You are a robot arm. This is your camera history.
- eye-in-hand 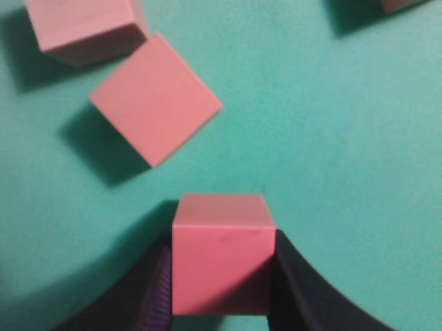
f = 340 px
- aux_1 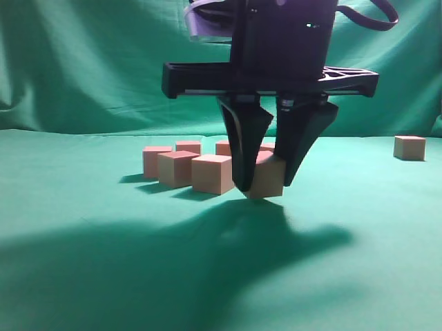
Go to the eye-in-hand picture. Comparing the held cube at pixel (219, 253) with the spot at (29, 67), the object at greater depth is the spot at (29, 67).
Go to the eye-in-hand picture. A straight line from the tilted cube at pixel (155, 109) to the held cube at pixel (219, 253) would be 5 centimeters long.
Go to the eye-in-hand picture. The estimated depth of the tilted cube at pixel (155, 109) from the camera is 11 centimeters.
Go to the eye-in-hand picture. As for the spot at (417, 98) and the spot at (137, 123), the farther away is the spot at (417, 98).
